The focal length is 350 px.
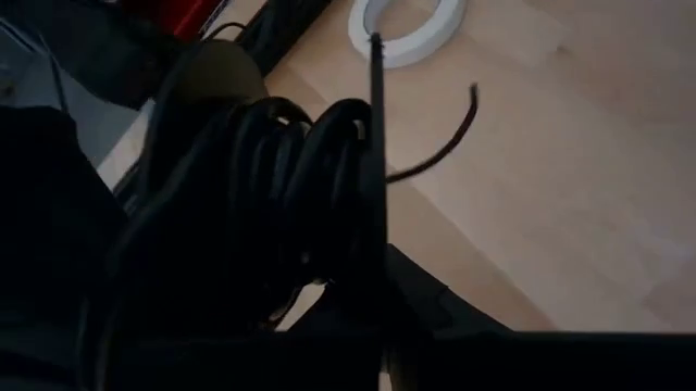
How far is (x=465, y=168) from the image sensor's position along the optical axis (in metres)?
0.271

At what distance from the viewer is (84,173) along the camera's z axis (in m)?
0.102

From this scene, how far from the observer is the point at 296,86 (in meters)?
0.395

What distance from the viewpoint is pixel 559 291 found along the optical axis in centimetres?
22.5

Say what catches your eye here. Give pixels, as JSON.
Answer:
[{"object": "thin black cord", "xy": [294, 173]}]

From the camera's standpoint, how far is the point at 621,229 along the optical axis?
0.216m

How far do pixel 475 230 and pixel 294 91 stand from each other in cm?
25.2

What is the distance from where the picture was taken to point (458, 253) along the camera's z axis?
257mm

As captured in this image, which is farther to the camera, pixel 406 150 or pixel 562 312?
pixel 406 150

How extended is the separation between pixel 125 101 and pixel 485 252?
0.362m

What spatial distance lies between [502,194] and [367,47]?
0.187 m

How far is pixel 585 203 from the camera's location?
22.8 cm

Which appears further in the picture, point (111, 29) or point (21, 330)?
point (111, 29)

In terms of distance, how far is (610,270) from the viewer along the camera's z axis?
21.5cm

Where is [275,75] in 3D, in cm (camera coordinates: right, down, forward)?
(-8.9, -14.7, 42.0)

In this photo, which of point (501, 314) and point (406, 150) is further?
point (406, 150)

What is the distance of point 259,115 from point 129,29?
0.330 meters

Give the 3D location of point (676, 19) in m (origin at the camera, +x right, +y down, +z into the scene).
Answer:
(0.214, -0.117, 0.228)
